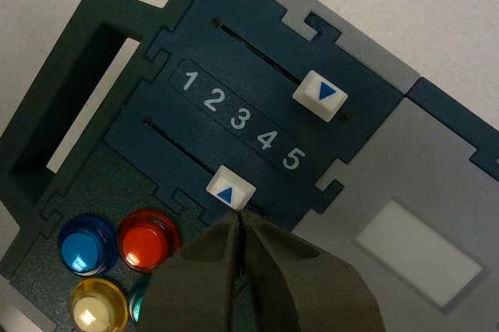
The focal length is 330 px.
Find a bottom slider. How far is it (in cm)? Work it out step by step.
Pixel: (231, 189)
Edges: (212, 176), (248, 201)
Span in the image = √((248 − 212)² + (201 − 176)²) = 44 px
Actual span ≈ 1.9 cm
Distance from the camera = focal length × actual span / span in the image = 330 × 1.9 / 44 = 14.2 cm
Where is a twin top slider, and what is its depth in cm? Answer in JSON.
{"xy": [320, 96], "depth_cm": 12.7}
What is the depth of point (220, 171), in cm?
14.5
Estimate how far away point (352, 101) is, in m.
0.139
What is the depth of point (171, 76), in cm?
15.1
